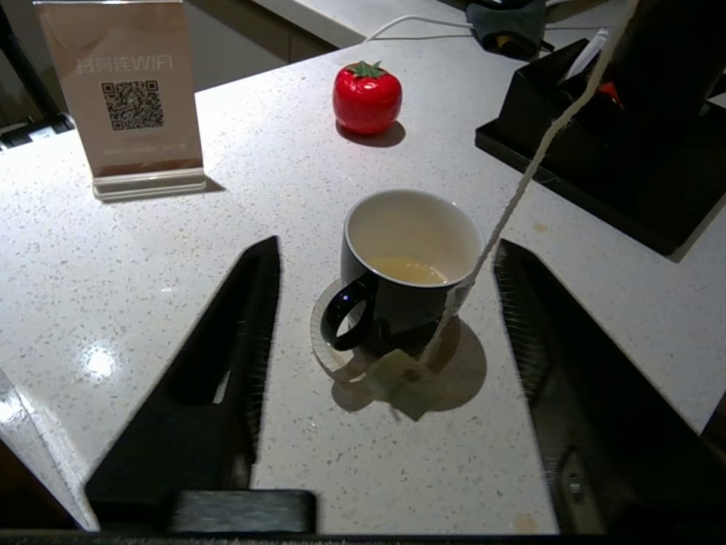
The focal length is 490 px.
A grasp on the QR sign requires a jaw opening of about 44 mm.
Seen from the camera, the QR sign lies at a depth of 414 mm.
